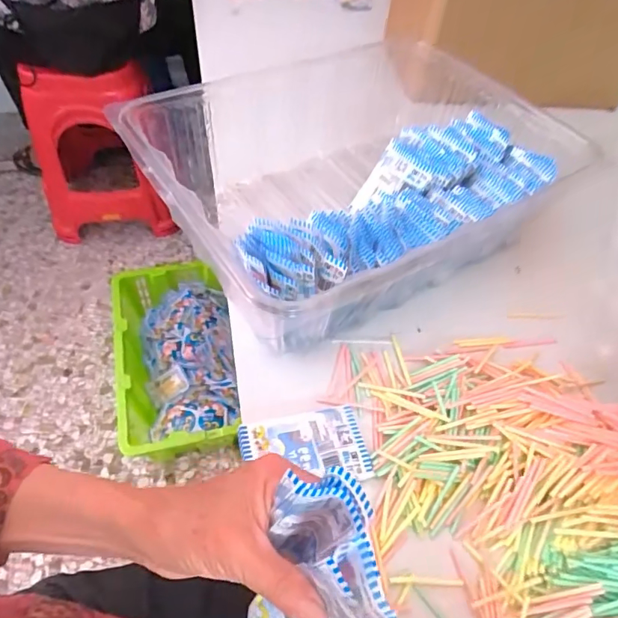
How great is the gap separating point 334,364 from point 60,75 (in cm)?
100.0

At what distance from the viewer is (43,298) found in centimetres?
124.5

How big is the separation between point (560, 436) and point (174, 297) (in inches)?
36.65

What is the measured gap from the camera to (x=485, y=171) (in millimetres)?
562

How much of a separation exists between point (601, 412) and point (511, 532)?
139 mm

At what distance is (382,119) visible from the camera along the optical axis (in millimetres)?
718

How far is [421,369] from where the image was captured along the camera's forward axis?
0.475 meters

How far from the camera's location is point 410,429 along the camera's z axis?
425mm

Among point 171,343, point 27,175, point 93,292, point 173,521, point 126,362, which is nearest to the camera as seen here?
point 173,521

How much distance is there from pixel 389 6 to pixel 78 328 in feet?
3.589

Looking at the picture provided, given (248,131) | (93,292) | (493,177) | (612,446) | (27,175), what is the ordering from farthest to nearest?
(27,175) → (93,292) → (248,131) → (493,177) → (612,446)

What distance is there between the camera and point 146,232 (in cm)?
139.5

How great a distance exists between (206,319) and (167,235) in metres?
0.378

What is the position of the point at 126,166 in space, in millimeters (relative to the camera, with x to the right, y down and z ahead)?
(-568, -444, 1468)

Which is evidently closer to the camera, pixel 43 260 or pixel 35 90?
pixel 35 90

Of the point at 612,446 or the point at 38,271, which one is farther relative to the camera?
the point at 38,271

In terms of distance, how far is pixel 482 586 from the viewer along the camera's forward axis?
358mm

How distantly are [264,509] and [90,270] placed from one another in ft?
4.167

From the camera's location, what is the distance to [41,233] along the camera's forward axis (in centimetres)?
137.6

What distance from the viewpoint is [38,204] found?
4.757 feet

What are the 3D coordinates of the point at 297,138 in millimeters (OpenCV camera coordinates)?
(-16, -236, 649)

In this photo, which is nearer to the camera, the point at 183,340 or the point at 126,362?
the point at 126,362

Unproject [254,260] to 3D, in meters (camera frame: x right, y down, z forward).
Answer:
(-0.046, -0.041, 0.399)
